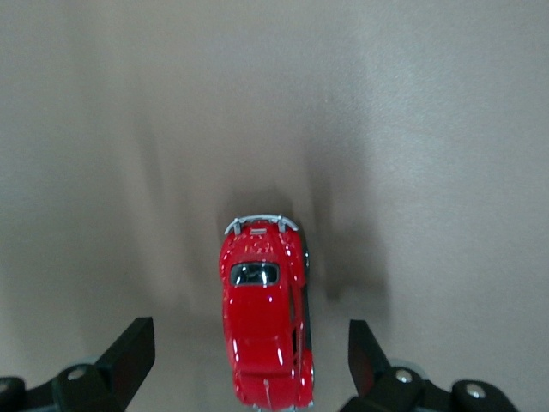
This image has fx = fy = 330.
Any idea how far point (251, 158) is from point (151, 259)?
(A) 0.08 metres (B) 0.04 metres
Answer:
A
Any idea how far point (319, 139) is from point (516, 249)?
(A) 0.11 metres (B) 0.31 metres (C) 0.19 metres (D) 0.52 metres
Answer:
A
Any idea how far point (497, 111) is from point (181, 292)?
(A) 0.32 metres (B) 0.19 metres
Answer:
B
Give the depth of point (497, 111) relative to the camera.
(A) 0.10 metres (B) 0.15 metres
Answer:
B
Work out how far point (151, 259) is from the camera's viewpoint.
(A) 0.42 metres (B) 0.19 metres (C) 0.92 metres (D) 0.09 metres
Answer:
B
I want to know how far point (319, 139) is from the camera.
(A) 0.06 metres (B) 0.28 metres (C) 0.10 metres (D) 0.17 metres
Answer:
D
